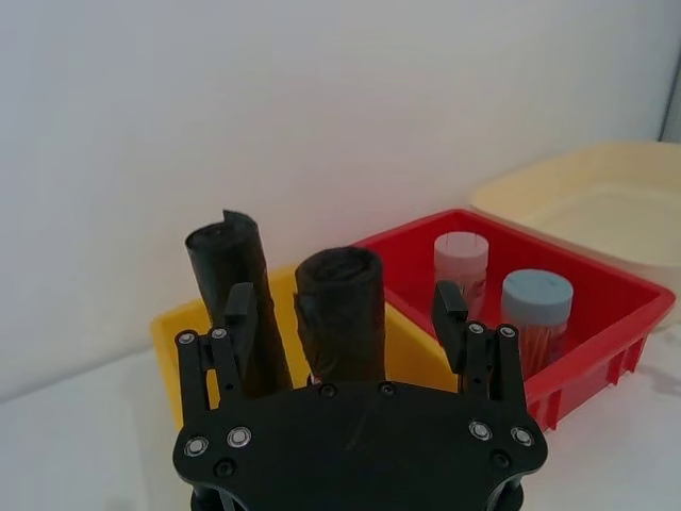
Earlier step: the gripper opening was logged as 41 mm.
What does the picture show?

A black gripper faces a yellow bin holding two black rolls, beside a red bin with two lidded containers and a cream tub, all on a white surface.

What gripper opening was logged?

41 mm.

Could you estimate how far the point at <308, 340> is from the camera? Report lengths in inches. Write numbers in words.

nine inches

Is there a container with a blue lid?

Yes, a clear container with a blue lid is in the red bin.

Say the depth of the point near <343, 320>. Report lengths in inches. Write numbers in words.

eight inches

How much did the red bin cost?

Can't tell from the photo.

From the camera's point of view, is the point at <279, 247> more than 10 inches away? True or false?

true

